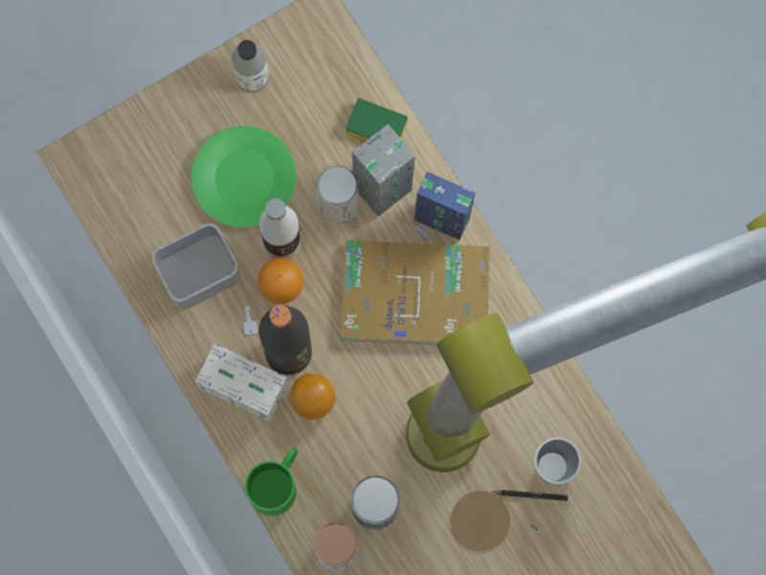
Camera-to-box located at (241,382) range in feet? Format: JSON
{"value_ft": 9.5}

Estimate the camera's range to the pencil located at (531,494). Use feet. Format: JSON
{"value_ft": 9.6}

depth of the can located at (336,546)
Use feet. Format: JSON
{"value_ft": 9.1}

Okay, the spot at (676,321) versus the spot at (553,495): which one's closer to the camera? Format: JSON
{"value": "spot at (553,495)"}

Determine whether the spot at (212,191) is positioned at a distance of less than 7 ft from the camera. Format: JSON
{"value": false}

